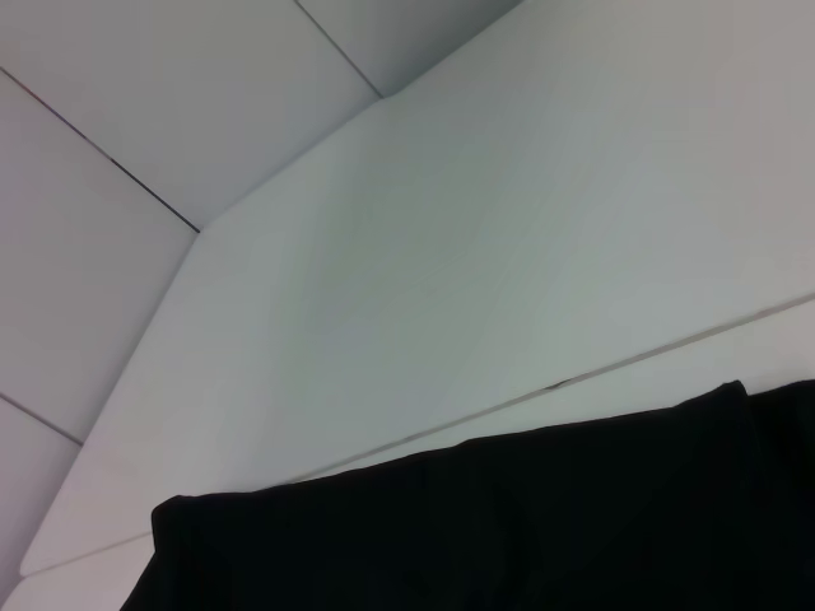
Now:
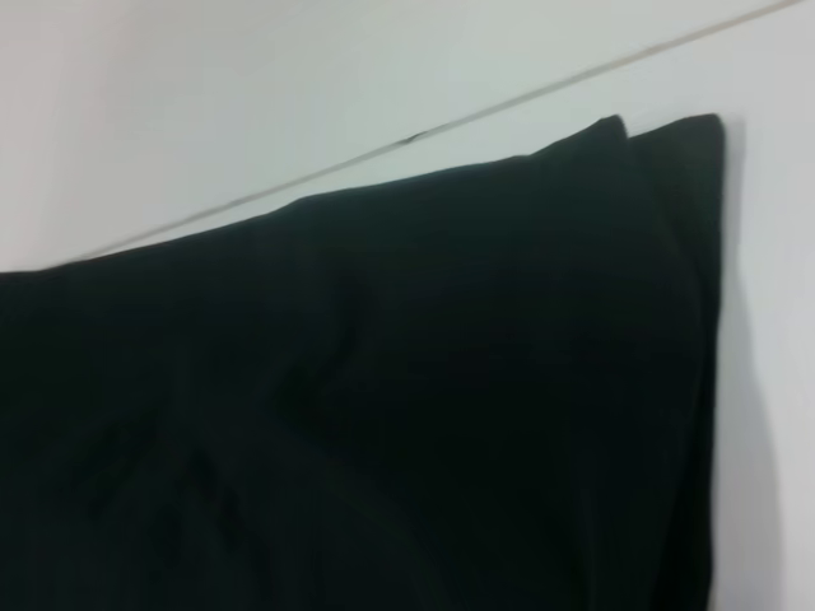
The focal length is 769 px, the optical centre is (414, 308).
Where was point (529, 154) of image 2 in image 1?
[663, 409]
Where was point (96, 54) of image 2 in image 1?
[292, 299]
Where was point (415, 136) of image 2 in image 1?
[561, 383]
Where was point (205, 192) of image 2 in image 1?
[385, 427]
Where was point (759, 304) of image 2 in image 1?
out of view
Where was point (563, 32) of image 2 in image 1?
[684, 294]
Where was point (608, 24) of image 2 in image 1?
[722, 289]
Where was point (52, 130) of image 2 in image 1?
[258, 366]
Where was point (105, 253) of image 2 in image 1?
[303, 480]
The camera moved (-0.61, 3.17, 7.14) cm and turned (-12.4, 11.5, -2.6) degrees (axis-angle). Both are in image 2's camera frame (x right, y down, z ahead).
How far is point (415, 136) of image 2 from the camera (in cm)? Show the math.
In image 1: (561, 383)
Lens distortion: small
With the camera's turn undone = (561, 383) rotated by (12.4, -11.5, 2.6) degrees = (405, 219)
Shift in y = 219 - 136 = 83 px
Pixels from centre = 219 - 308 = -89 px
Depth = (focal length * move down - pixels from centre * move ahead) / shift = (769 * 3.17 - (-89) * 7.14) / 83 = (2437.73 - (-635.46)) / 83 = 3073.19 / 83 = 37.0 cm
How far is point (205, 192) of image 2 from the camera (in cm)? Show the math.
In image 1: (385, 427)
Lens distortion: small
With the camera's turn undone = (385, 427) rotated by (12.4, -11.5, 2.6) degrees = (226, 255)
Shift in y = 255 - 192 = 63 px
Pixels from centre = 255 - 308 = -53 px
Depth = (focal length * move down - pixels from centre * move ahead) / shift = (769 * 3.17 - (-53) * 7.14) / 63 = (2437.73 - (-378.42)) / 63 = 2816.15 / 63 = 44.7 cm
